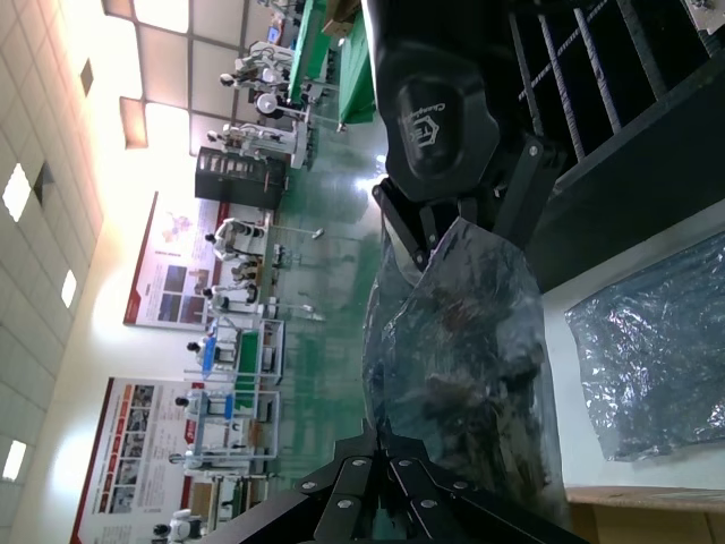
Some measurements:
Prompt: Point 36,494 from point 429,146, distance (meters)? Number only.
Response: 7.72

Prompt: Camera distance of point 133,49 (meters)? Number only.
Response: 6.67

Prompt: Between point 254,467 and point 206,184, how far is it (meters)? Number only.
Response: 4.44

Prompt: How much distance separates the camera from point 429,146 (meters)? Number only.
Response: 0.22

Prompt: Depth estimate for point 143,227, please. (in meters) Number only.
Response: 7.36

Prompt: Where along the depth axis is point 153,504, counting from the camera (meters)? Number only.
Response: 6.08

